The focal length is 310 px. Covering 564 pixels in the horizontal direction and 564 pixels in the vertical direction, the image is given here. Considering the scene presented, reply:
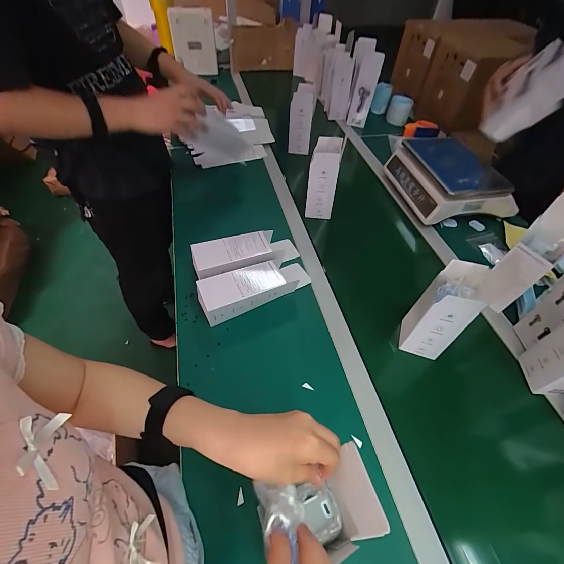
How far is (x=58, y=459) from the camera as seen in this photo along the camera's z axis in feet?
0.638

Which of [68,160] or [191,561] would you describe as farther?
[68,160]

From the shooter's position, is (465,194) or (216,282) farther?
(465,194)

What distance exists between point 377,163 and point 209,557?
102.3cm

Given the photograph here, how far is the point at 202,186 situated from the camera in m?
0.938

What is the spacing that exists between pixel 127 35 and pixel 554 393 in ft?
4.245

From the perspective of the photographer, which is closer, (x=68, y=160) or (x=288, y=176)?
(x=68, y=160)

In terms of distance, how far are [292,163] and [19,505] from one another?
1.106 metres

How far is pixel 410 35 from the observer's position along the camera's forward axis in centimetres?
181.5

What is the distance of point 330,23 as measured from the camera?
127.9cm

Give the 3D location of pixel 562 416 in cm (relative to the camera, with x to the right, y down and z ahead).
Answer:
(48.9, 23.5, 53.4)

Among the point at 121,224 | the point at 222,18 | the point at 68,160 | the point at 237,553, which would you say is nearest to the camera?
the point at 237,553

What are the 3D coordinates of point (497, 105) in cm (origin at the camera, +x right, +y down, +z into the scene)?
(57.2, -46.7, 81.2)

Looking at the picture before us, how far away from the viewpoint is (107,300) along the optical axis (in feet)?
6.407

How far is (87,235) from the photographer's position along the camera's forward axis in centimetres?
178.6

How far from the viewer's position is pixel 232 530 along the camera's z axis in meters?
0.425

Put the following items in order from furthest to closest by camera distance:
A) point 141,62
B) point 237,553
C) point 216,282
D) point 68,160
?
1. point 141,62
2. point 68,160
3. point 216,282
4. point 237,553

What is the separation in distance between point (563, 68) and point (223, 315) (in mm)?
842

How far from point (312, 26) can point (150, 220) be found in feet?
3.846

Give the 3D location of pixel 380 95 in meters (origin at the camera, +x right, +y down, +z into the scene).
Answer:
(0.377, -0.712, 1.168)

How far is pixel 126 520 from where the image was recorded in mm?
273

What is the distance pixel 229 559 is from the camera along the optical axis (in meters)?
0.408

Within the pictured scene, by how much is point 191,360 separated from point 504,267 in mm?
548
